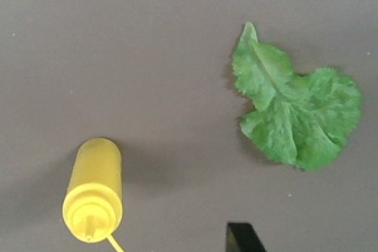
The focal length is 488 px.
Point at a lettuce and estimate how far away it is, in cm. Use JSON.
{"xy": [297, 112], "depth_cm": 51.0}
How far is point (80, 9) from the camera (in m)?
0.500
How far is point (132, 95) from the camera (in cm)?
51.3
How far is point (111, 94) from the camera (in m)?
0.512
